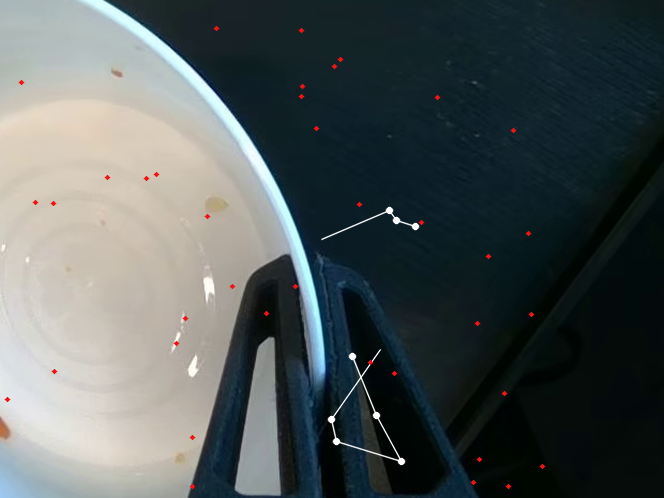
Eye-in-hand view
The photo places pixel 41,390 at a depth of 162 mm.
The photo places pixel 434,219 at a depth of 220 mm.
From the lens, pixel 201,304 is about 161 mm away.
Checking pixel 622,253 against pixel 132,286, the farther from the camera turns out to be pixel 622,253.
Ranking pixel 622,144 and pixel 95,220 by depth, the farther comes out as pixel 622,144.
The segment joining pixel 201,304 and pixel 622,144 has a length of 132 mm.
